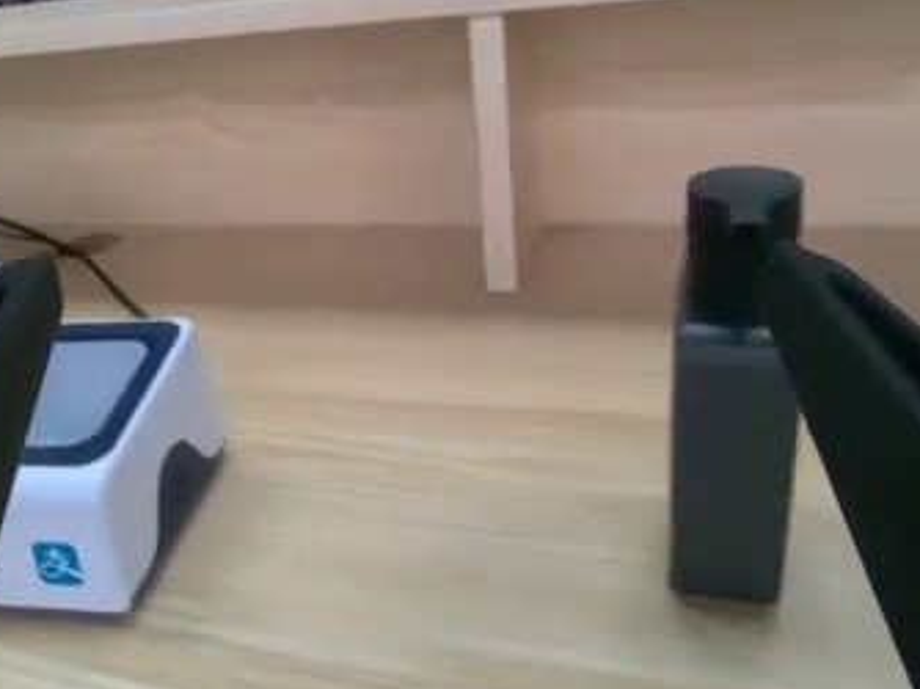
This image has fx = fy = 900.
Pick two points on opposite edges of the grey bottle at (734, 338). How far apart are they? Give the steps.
Real size ≈ 13.9 cm
Endpoints: (731, 599), (737, 166)
Apparent size = √((737 - 731)² + (599 - 166)²) = 433 px
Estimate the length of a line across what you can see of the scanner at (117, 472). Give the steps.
Real size ≈ 12.3 cm
Endpoints: (78, 610), (161, 321)
Apparent size = √((161 - 78)² + (610 - 321)²) = 301 px
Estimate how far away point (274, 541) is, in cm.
36.1
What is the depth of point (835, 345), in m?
0.105
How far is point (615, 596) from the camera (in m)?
0.309
